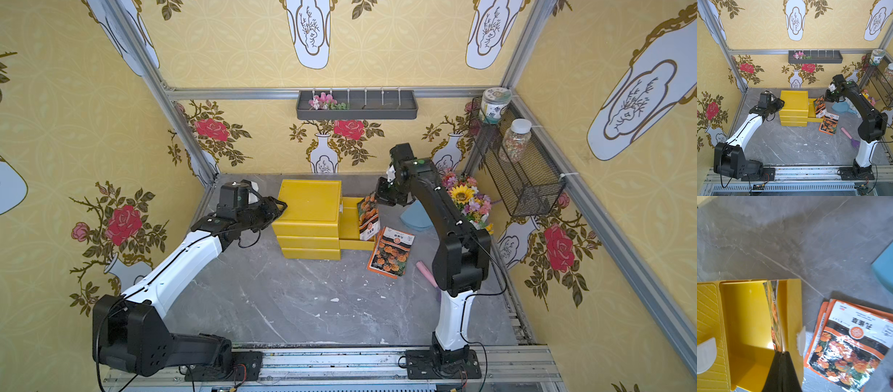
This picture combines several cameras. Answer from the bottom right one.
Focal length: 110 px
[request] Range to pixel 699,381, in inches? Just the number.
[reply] 5.4
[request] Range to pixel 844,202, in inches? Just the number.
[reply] 9.1
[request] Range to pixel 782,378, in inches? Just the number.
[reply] 2.6
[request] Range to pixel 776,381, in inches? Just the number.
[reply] 2.5
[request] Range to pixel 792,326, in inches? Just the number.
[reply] 6.3
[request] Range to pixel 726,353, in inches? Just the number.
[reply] 6.5
